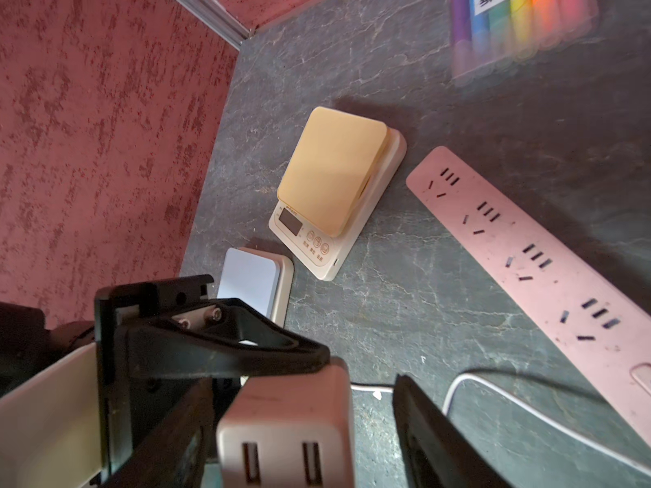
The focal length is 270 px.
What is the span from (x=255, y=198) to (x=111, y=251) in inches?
13.52

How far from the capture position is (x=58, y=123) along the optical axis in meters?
0.428

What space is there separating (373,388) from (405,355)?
0.046 meters

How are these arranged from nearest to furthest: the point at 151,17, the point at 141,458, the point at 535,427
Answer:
the point at 141,458 < the point at 535,427 < the point at 151,17

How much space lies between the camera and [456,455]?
0.067m

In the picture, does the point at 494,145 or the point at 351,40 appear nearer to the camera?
the point at 494,145

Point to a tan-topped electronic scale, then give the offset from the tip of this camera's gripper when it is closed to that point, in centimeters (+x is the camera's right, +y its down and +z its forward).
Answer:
(331, 186), offset (1.4, -11.2, 22.4)

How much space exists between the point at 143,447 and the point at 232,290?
35.5cm

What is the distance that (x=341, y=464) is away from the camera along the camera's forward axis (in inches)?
3.02

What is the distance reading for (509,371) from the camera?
225mm

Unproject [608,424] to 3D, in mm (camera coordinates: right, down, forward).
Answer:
(176, 106, 193)

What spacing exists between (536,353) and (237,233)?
0.420 metres

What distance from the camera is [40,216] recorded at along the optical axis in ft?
1.431

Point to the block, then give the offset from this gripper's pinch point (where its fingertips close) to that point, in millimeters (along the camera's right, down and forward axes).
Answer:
(285, 422), offset (-2, -2, -18)

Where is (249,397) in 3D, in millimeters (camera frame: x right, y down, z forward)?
(-25, 47, 88)

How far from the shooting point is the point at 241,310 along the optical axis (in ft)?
0.482

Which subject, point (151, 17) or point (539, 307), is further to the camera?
point (151, 17)

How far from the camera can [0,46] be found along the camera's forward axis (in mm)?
362

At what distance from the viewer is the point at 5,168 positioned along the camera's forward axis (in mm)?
392
